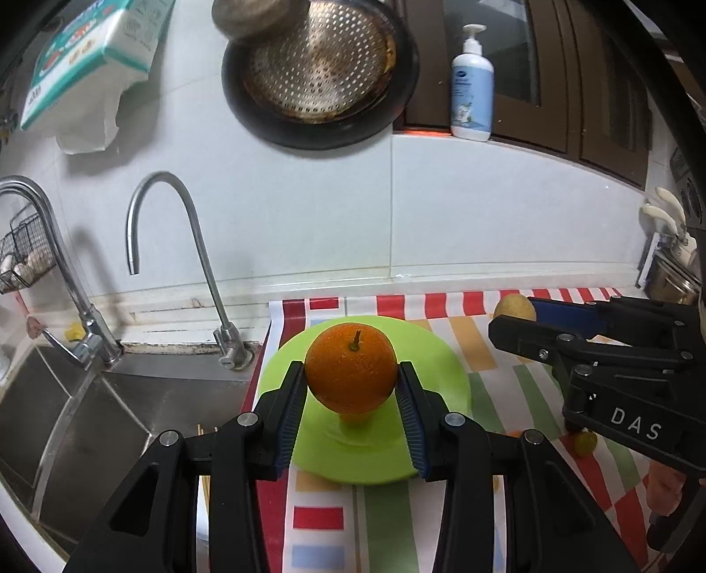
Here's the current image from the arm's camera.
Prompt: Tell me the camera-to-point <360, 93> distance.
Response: 0.23 m.

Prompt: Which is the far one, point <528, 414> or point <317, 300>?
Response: Point <317, 300>.

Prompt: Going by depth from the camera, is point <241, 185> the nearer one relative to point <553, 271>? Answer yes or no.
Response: Yes.

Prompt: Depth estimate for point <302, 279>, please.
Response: 0.39 m.

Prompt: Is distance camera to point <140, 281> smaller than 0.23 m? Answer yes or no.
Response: No.

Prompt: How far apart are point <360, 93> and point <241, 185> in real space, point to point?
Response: 0.19 m.

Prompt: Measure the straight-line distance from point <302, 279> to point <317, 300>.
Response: 0.04 m.

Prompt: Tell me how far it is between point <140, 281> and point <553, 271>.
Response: 0.74 m.

